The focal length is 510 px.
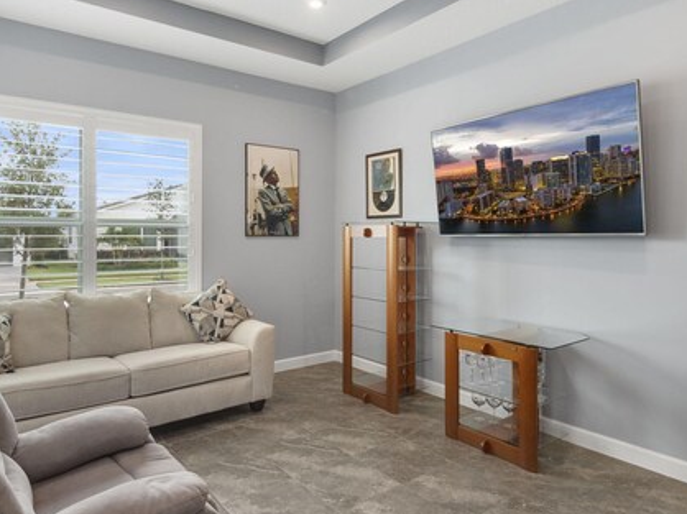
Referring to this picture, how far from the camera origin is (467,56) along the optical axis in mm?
3919

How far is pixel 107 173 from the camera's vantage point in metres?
4.00

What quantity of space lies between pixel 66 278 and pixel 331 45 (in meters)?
2.88

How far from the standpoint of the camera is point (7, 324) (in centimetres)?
328

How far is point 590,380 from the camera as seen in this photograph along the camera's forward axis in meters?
3.27

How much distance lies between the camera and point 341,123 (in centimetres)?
525

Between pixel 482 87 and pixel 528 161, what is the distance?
2.71 ft

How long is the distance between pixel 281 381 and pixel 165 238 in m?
1.64

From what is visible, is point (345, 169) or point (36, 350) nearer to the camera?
point (36, 350)

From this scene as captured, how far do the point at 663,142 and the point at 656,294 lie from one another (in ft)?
2.86

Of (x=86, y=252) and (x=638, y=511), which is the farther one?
(x=86, y=252)

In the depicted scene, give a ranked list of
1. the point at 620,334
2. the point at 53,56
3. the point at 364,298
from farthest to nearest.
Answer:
1. the point at 364,298
2. the point at 53,56
3. the point at 620,334

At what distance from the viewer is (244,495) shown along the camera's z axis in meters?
2.72

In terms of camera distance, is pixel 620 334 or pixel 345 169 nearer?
pixel 620 334

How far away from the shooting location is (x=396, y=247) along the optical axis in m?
3.93

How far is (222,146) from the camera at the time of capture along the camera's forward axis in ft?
14.9

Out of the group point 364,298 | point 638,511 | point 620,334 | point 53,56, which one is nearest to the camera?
point 638,511

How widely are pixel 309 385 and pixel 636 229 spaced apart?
2895 millimetres

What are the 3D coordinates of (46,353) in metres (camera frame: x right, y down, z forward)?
(-1.98, 0.64, 3.41)

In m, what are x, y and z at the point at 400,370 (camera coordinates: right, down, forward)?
(0.47, 0.94, 4.26)

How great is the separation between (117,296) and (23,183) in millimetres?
1049

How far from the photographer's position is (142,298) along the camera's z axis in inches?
156

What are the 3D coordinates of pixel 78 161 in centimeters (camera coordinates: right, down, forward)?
(-204, -74, 386)
